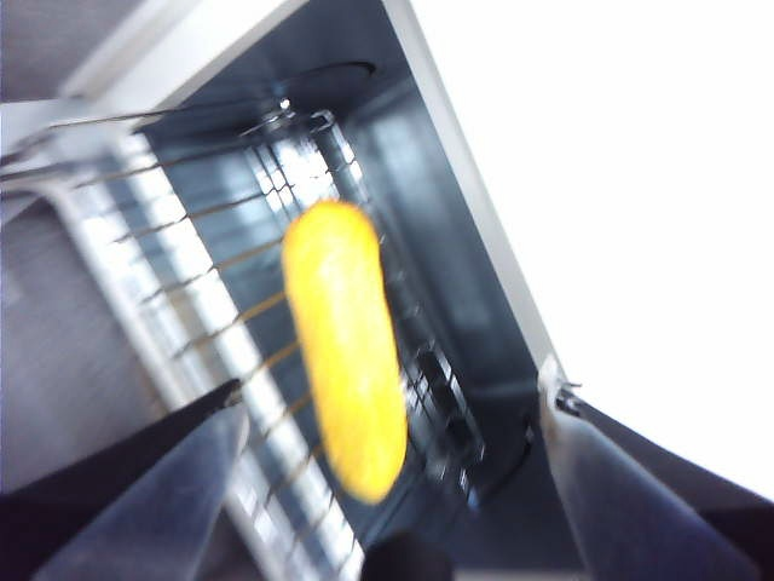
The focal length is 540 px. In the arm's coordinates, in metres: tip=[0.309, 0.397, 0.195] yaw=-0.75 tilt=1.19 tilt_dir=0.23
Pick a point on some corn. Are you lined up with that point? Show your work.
Corn: pixel (345, 350)
Spot straight below the gripper: (45, 471)
Offset right in the image ~ 0.060 m
Offset up in the image ~ 0.049 m
Image right, in the arm's axes = (cos(yaw), sin(yaw)) = (cos(-0.75), sin(-0.75)) = (0.732, -0.682)
Image up, in the arm's axes = (-sin(yaw), cos(yaw)) = (0.682, 0.732)
Move = offset right * image right + offset up * image up = 0.060 * (0.732, -0.682) + 0.049 * (0.682, 0.732) = (0.077, -0.005) m
Target = tip + move = (0.309, 0.397) + (0.077, -0.005) = (0.386, 0.392) m
Length of the move = sqrt(0.077**2 + (-0.005)**2) = 0.077 m
Lined up (within 0.02 m)? 0.077 >= 0.02, so no
